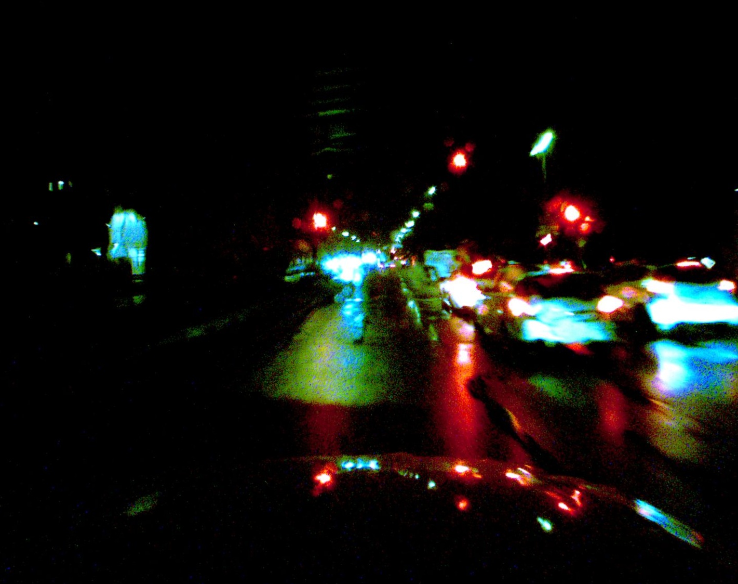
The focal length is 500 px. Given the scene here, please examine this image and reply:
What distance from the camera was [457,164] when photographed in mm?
23067

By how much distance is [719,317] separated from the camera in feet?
32.2

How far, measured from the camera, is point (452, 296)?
14276mm

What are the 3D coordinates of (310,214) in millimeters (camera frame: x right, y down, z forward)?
(-2769, -3596, 23367)

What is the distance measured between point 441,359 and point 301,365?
2109 millimetres

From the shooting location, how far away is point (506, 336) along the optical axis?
329 inches

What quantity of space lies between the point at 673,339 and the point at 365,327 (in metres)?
5.92

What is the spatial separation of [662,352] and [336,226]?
53.7 meters

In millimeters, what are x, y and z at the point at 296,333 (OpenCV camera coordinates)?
(-1546, 858, 10616)

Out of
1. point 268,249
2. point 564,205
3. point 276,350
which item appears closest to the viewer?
point 276,350

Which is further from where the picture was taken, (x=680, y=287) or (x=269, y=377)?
(x=680, y=287)

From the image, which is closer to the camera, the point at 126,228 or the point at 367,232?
the point at 126,228

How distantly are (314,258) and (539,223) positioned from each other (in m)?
23.0

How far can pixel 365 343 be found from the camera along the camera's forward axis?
9.32 m

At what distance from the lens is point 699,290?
9801 millimetres

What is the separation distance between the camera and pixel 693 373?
32.1 feet

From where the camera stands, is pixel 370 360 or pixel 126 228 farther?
pixel 126 228

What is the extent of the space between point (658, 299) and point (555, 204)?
3134 cm

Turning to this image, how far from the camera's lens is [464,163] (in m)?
23.3

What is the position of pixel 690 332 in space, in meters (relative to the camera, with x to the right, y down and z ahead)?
(6.07, 0.74, 9.87)

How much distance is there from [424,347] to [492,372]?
1767 mm

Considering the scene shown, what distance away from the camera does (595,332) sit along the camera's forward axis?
7.77 m

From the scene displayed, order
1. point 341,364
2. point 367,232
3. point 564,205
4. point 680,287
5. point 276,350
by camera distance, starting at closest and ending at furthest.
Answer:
point 341,364, point 276,350, point 680,287, point 564,205, point 367,232
